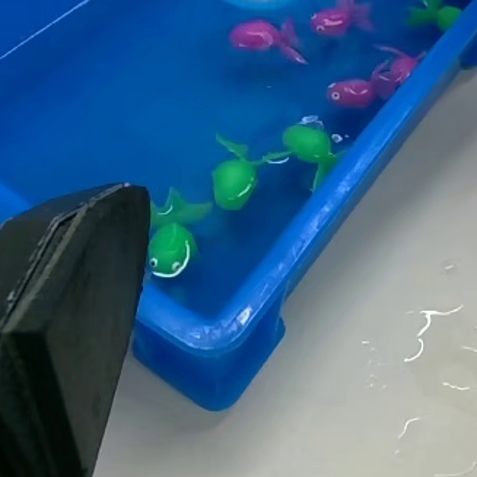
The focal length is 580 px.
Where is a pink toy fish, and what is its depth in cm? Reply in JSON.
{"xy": [256, 35], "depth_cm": 27.8}
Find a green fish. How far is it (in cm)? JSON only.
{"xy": [436, 13], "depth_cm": 31.8}
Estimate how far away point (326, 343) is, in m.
0.232
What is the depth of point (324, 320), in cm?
23.7
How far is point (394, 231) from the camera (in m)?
0.261
